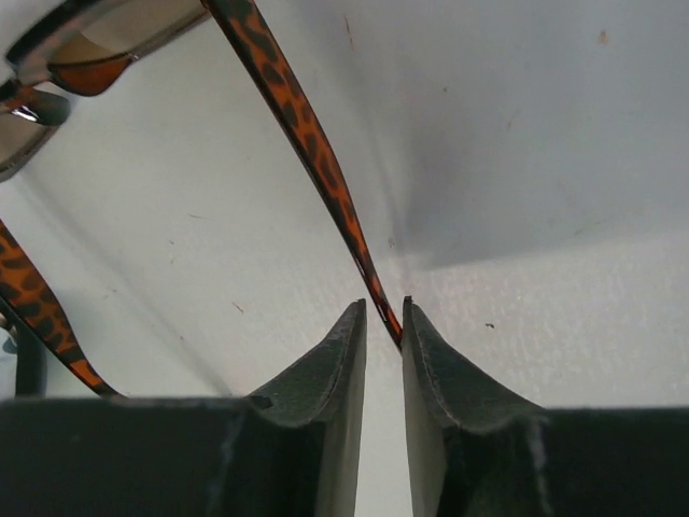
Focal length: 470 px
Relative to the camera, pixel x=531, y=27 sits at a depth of 119 mm.
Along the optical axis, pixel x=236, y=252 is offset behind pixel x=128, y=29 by 31 mm.
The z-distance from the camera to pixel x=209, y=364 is 222 mm.
